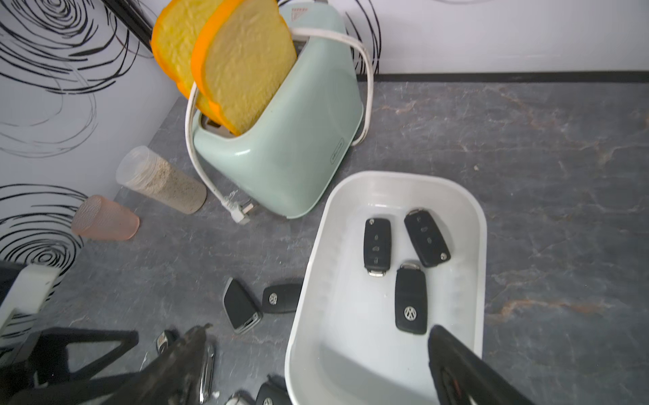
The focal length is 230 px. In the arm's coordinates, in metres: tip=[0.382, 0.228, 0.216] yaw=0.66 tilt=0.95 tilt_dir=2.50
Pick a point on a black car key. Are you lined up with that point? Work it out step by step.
Black car key: at (427, 238)
Where the gripper would land if lowered straight down: (378, 322)
Error right in the image: about 0.067 m
Error up in the image: about 0.085 m
Image right, in the arm's axes = (cos(yaw), sin(yaw)) = (cos(0.66), sin(0.66)) = (0.790, 0.613)
Image up, in the arm's axes = (-sin(yaw), cos(yaw)) = (-0.613, 0.790)
Move = error right * image right + error up * image up = 0.067 * (0.790, 0.613) + 0.085 * (-0.613, 0.790) = (0.001, 0.108) m
New position = tip + move = (0.382, 0.228) + (0.001, 0.108) = (0.383, 0.336) m
Distance to move = sqrt(0.001^2 + 0.108^2) = 0.108 m
Lined up (within 0.02 m)? 0.108 >= 0.02, so no
